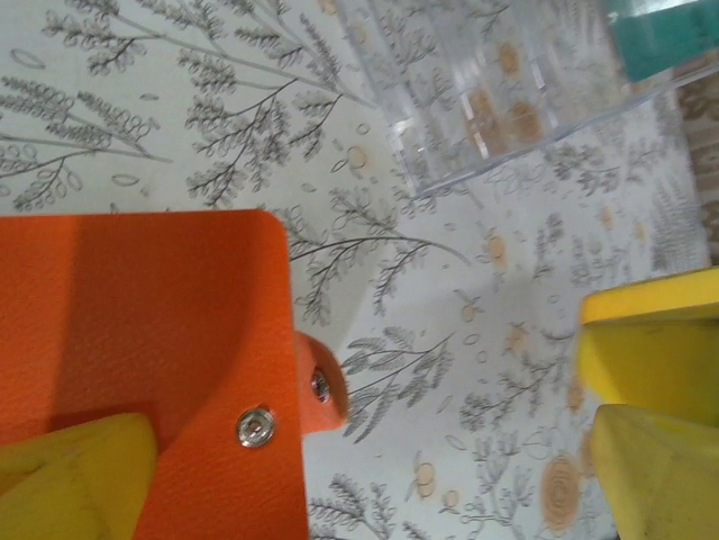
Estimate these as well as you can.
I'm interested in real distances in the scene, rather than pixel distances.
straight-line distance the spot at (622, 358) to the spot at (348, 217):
10.5 cm
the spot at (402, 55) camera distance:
20.1 cm
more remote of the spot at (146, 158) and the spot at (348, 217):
The spot at (348, 217)
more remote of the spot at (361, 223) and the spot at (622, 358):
The spot at (361, 223)
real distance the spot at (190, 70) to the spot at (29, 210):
6.4 cm
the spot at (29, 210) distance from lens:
11.0 cm
